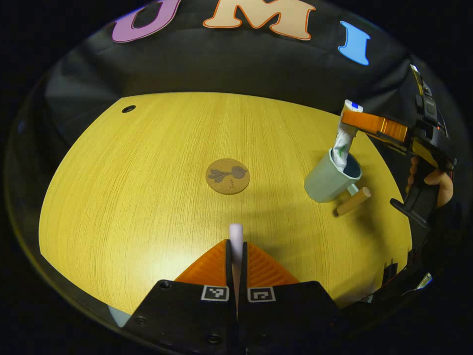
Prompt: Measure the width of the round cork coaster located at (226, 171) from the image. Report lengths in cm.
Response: My estimate is 9.2 cm.

